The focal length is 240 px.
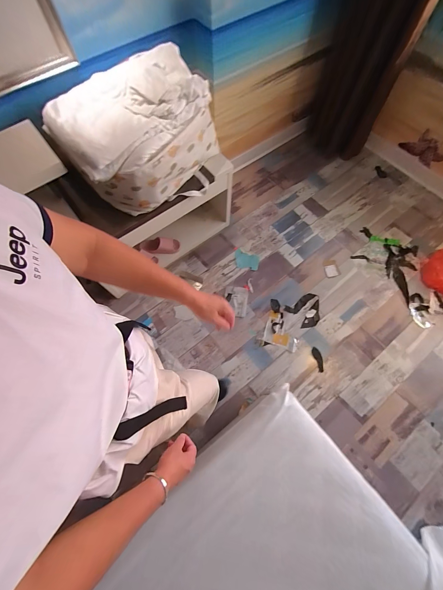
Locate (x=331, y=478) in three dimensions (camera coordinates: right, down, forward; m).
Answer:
(0.321, 0.535, 0.711)

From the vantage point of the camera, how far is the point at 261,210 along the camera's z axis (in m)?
1.765

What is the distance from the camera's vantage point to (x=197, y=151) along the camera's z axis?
1101 mm

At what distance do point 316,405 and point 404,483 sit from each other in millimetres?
495

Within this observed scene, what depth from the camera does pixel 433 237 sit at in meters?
1.622

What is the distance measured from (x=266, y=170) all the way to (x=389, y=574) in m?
2.107

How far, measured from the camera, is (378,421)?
1.244 meters

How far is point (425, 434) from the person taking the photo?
122.7cm

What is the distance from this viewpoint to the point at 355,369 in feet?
4.413

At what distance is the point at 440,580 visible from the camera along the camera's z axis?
0.654 meters

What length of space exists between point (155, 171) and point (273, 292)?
3.029 feet

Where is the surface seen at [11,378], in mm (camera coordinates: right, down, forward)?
(-170, 67, 198)

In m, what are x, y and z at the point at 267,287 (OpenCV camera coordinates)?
(0.287, -0.045, 1.525)

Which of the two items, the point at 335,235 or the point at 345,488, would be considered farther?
the point at 335,235

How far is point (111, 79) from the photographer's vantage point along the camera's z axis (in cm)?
100.2

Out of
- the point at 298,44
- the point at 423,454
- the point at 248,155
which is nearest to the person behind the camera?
the point at 423,454

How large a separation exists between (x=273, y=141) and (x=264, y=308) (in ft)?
4.245

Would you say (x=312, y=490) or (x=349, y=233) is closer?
(x=312, y=490)

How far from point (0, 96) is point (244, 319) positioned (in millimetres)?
1446

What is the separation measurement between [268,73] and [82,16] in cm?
95.0

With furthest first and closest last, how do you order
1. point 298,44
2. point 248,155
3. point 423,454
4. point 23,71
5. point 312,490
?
1. point 248,155
2. point 298,44
3. point 423,454
4. point 23,71
5. point 312,490

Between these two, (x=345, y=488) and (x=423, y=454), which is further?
(x=423, y=454)

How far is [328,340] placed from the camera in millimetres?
1409
